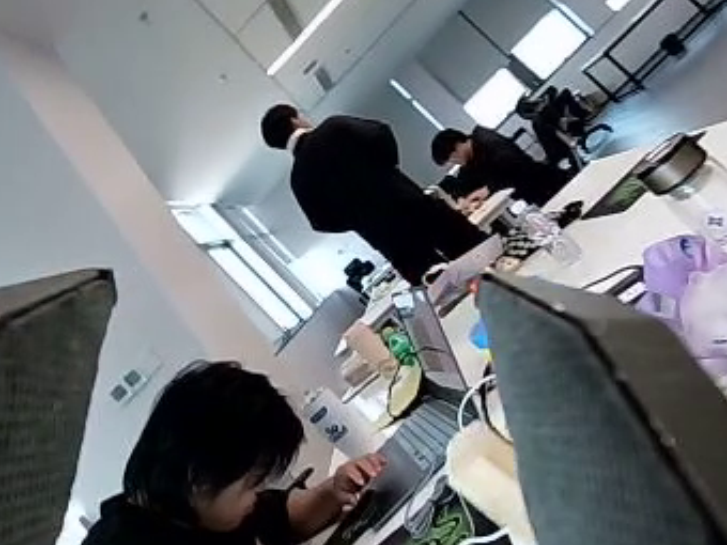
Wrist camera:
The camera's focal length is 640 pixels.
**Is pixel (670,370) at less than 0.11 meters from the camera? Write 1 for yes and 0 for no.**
1

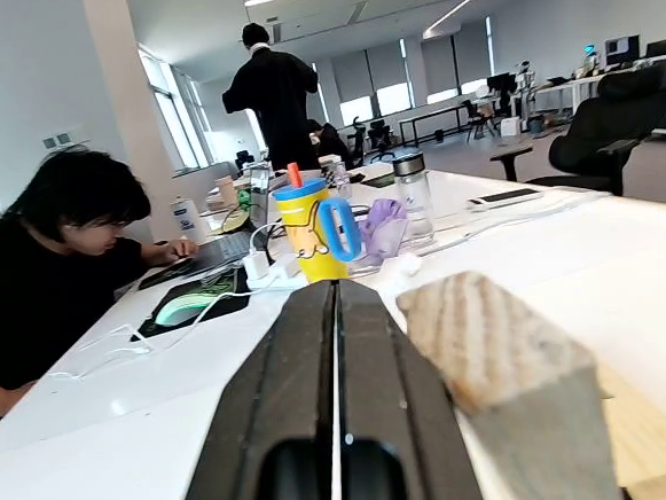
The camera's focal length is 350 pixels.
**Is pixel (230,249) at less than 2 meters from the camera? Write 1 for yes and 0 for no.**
1

